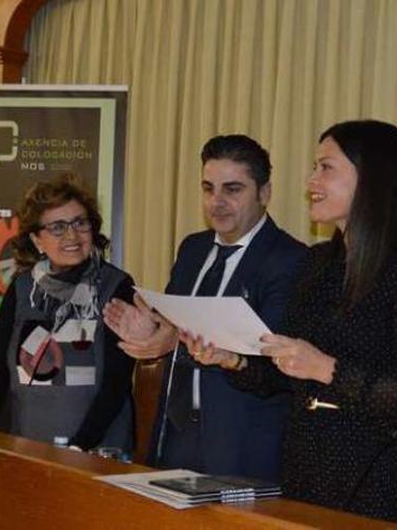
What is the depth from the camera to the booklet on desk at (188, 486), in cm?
202.7
